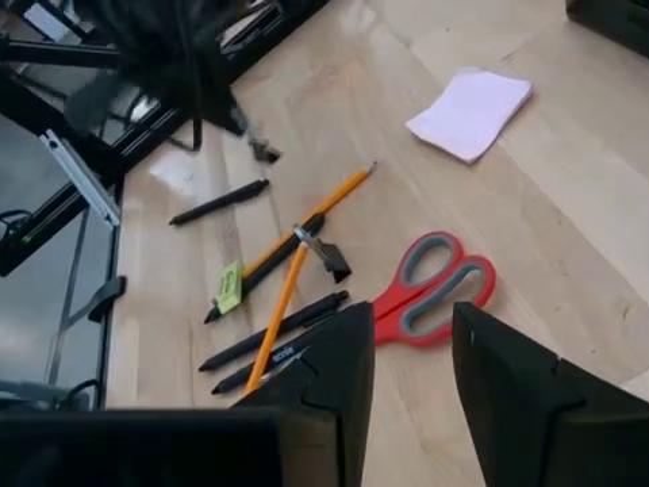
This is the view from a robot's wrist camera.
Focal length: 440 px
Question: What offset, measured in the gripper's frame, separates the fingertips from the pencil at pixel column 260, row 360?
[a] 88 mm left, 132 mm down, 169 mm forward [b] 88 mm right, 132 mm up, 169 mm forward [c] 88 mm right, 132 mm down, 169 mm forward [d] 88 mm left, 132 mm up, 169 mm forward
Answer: [a] 88 mm left, 132 mm down, 169 mm forward

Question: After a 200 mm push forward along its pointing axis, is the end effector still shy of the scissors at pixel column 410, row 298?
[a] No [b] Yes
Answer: [a] No

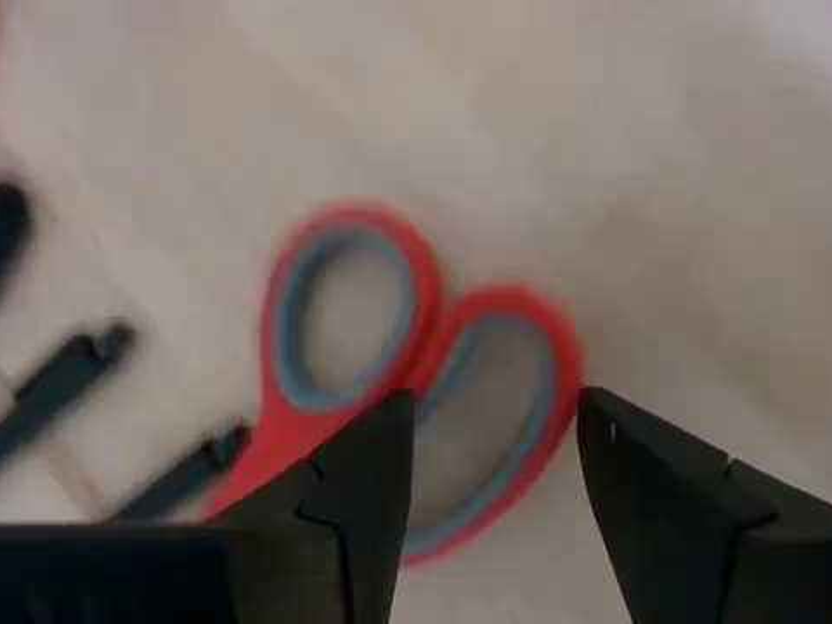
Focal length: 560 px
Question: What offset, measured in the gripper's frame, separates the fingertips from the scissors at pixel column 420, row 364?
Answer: 14 mm left, 3 mm up, 13 mm forward

